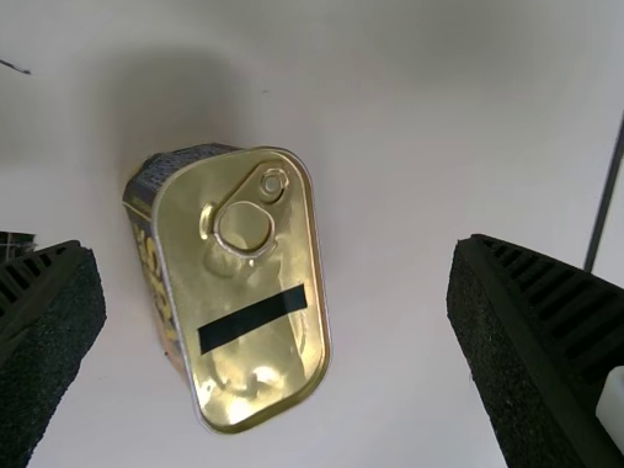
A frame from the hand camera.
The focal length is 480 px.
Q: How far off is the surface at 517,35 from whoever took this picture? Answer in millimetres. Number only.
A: 269
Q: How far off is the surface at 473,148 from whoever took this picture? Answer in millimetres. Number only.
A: 274
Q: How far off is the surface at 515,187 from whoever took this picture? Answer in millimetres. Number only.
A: 305
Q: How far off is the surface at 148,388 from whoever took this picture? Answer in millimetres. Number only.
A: 204
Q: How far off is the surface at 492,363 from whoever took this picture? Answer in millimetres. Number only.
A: 92
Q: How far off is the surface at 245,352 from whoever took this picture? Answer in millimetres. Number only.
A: 166
